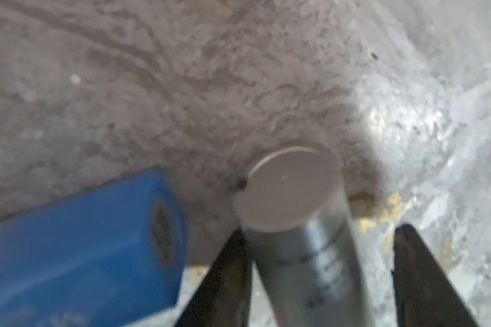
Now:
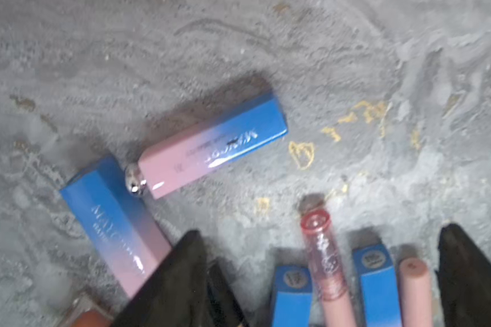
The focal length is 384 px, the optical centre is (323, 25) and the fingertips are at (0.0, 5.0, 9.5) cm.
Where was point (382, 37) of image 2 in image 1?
[428, 74]
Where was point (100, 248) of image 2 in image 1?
out of view
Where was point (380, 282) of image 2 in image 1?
out of view
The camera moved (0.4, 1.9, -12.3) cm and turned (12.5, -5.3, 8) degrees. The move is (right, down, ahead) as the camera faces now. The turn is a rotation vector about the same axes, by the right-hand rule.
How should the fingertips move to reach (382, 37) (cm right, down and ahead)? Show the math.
In image 1: (428, 74)
Lens distortion: small
With the camera's turn undone = (428, 74) rotated by (-12.5, 5.3, -8) degrees = (486, 146)
Shift in y = 146 - 37 = 109 px
Pixels from centre = 146 - 25 = 121 px
Depth = (focal length * move down - pixels from centre * move ahead) / shift = (384 * 1.9 - 121 * (-12.3)) / 109 = (729.6 - (-1488.3)) / 109 = 2217.9 / 109 = 20.3 cm
Right of the camera = (x - centre x) * depth / focal length = (382 - 323) * 20.3 / 384 = 3.1 cm
Down from the camera = (y - centre y) * depth / focal length = (37 - 25) * 20.3 / 384 = 0.6 cm
From the fingertips = (right, down, depth) - fingertips = (3.1, 0.6, 20.3) - (0.0, 5.0, 9.5) = (3.1, -4.4, 10.8) cm
Is that point where the fingertips would close? no
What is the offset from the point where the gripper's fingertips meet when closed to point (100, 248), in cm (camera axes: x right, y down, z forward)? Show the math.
In image 1: out of view, so can't triangulate
Depth: about 17.6 cm
Right of the camera: about -10.2 cm
Down from the camera: about 9.6 cm
From the fingertips = (right, down, depth) - fingertips = (-10.2, 9.6, 17.6) - (0.0, 5.0, 9.5) = (-10.2, 4.6, 8.1) cm
Is that point where the fingertips would close? no
